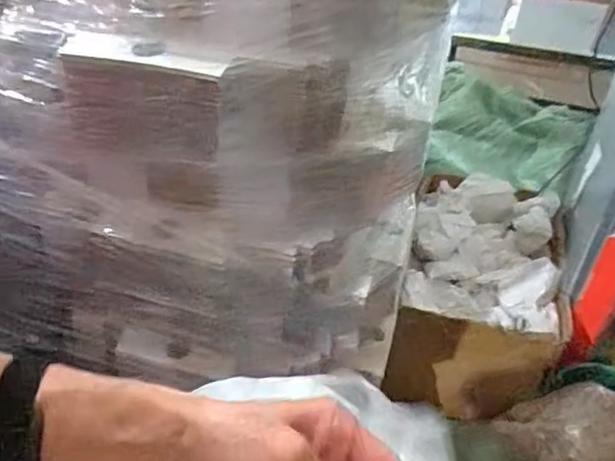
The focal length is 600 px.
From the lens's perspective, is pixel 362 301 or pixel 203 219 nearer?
pixel 203 219

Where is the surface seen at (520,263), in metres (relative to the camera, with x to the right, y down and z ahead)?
(0.473, 0.074, 1.365)

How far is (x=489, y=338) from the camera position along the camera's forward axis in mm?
1143

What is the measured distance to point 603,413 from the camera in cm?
92.1

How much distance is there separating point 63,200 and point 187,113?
22.7cm

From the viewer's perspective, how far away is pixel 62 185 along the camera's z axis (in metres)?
0.701

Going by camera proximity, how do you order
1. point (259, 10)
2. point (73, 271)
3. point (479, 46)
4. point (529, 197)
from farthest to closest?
point (479, 46)
point (529, 197)
point (73, 271)
point (259, 10)

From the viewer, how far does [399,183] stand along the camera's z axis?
0.742 m

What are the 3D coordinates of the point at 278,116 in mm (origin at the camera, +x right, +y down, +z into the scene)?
(-30, -118, 622)

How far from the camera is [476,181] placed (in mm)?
1590

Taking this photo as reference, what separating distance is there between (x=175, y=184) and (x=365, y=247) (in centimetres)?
32.8

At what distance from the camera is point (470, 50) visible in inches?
89.52

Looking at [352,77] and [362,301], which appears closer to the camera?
[352,77]

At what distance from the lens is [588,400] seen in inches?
37.10

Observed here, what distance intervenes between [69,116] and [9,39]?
10.6 centimetres

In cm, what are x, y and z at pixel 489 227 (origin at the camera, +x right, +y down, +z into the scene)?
(44.2, -0.8, 149.0)

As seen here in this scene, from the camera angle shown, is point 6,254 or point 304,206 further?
point 6,254

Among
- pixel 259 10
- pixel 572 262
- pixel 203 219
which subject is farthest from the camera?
pixel 572 262

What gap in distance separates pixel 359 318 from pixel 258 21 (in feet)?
1.455

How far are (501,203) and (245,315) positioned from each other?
3.205 ft

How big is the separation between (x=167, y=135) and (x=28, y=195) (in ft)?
0.778

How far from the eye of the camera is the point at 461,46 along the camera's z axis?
90.64 inches

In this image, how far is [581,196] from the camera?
1.336 m
